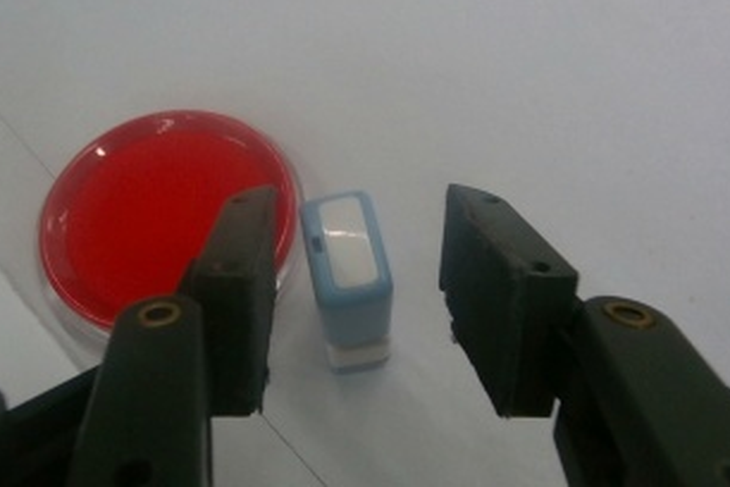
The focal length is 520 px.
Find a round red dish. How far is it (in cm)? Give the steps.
Pixel: (144, 187)
Endpoints: (40, 252), (286, 166)
Size in the image = √((286 − 40)² + (252 − 166)²) = 261 px
True size ≈ 7.5 cm
Distance = focal length × true size ÷ size in the image = 520 × 7.5 ÷ 261 = 14.9 cm
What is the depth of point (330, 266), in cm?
9.1
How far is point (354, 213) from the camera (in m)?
0.094
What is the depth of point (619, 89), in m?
0.194
